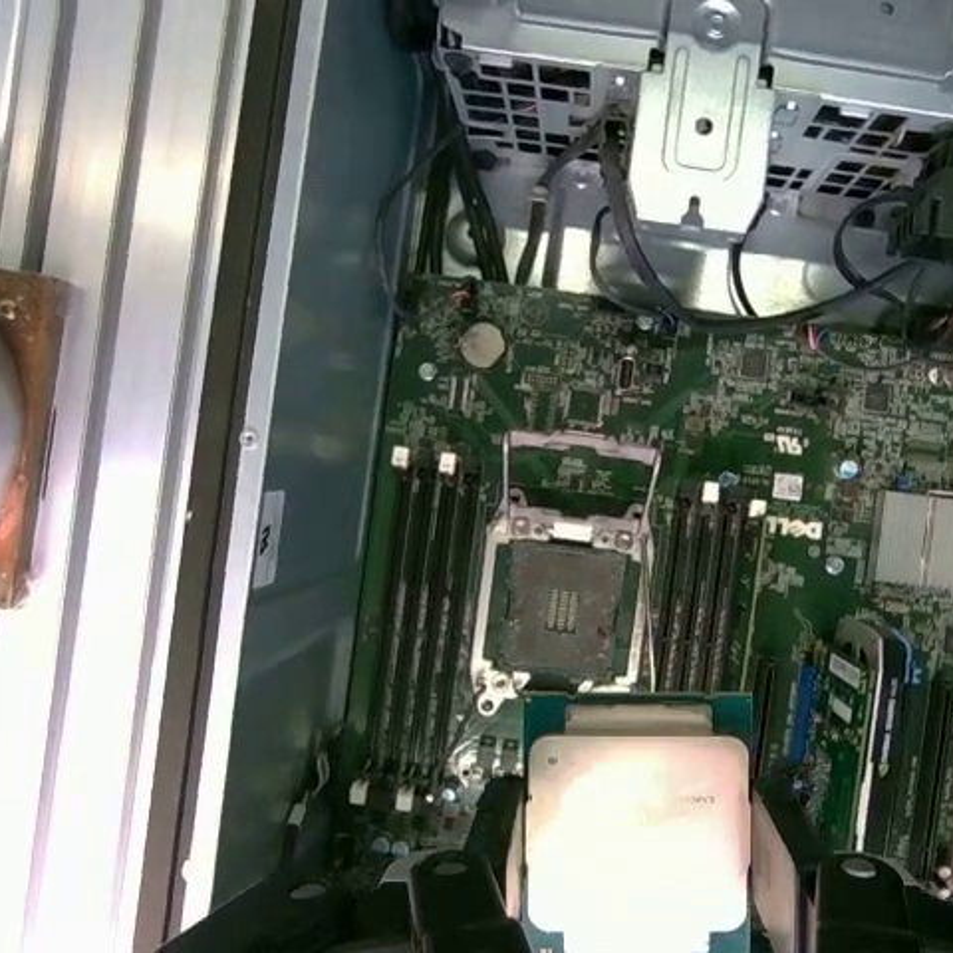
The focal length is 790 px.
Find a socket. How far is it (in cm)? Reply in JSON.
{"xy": [556, 606], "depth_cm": 35.6}
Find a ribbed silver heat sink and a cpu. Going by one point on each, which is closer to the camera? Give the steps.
Ribbed silver heat sink: at (926, 539), depth ≈ 35.2 cm
Cpu: at (638, 836), depth ≈ 15.0 cm
Depths: 15.0 < 35.2
Answer: cpu
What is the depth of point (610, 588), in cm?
35.6
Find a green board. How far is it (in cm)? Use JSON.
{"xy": [832, 427], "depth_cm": 36.0}
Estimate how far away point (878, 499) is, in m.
0.355
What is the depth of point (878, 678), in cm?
29.1
